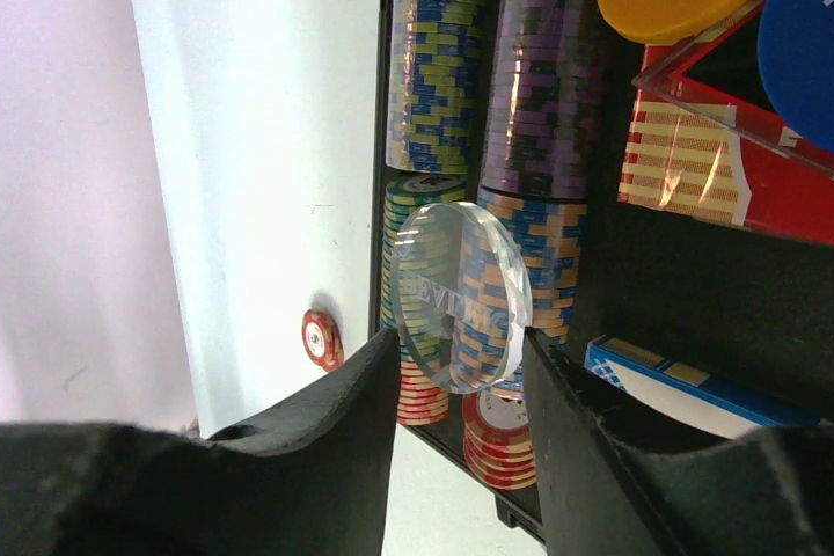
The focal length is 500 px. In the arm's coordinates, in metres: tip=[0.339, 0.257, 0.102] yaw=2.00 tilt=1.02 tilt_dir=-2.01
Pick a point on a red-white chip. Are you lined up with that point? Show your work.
Red-white chip: pixel (320, 333)
Going straight down, the gripper lands at: (460, 337)
Error right in the image: about -0.220 m
Error up in the image: about -0.060 m
Image right, in the arm's axes = (cos(yaw), sin(yaw)) = (cos(2.00), sin(2.00)) = (-0.416, 0.909)
Image up, in the arm's axes = (-sin(yaw), cos(yaw)) = (-0.909, -0.416)
Move = error right * image right + error up * image up = -0.220 * (-0.416, 0.909) + (-0.060) * (-0.909, -0.416) = (0.146, -0.175) m
Goal = tip + move = (0.339, 0.257) + (0.146, -0.175) = (0.485, 0.082) m
Distance to move = sqrt(0.146^2 + (-0.175)^2) = 0.228 m
Lined up (within 0.02 m)? 0.228 >= 0.02, so no
